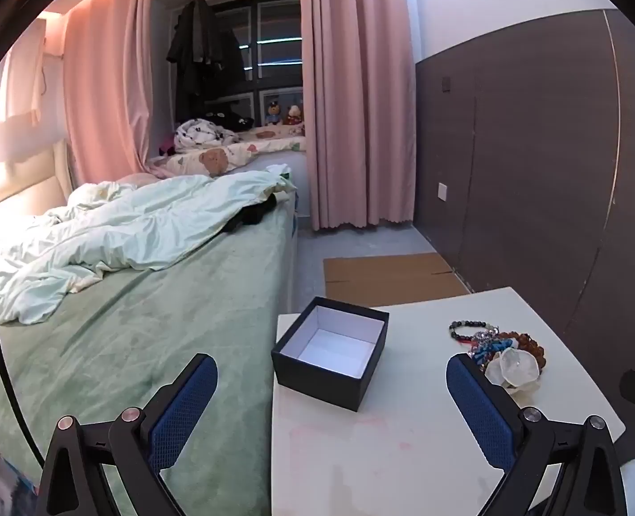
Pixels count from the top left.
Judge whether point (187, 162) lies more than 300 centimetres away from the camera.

no

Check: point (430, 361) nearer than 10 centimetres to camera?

no

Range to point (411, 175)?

roughly 166.5 centimetres

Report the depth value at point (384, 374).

roughly 31.1 centimetres

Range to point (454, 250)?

roughly 130.9 centimetres

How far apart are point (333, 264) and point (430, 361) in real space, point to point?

roughly 115.6 centimetres

